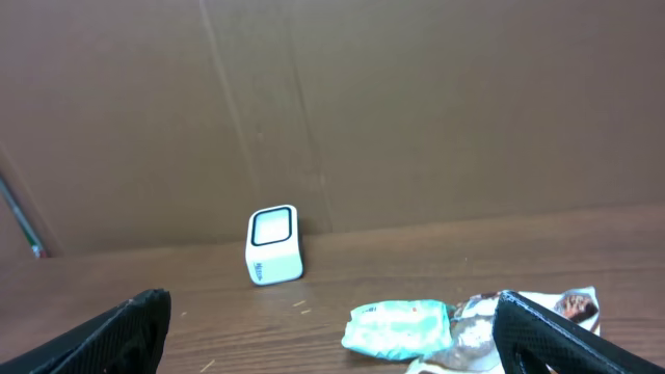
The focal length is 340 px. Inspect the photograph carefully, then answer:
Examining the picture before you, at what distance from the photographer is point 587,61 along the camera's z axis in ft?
1.62

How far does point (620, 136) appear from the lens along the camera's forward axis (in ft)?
1.72

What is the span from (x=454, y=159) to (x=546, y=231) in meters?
0.18

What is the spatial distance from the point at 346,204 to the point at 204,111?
1.090 ft

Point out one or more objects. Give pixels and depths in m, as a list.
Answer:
- brown cardboard wall (417, 104): 0.568 m
- scanner (274, 244): 0.562 m
- teal packet (400, 326): 0.390 m

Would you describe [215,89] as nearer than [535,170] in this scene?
No

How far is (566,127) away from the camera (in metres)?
0.53

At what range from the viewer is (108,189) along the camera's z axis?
0.79m

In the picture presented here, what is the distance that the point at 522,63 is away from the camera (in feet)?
1.68

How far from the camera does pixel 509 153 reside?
567mm

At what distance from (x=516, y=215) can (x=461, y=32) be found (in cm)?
33.0

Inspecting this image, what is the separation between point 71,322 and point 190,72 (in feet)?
1.62

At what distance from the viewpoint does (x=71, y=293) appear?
679 mm

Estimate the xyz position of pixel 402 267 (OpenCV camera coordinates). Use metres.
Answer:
(0.117, 0.131, 0.537)

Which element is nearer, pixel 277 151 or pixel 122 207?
pixel 277 151

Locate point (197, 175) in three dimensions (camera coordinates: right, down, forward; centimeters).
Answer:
(-28.0, -2.2, 71.8)

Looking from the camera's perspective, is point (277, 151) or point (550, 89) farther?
point (277, 151)

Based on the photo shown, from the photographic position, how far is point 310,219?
0.70 metres
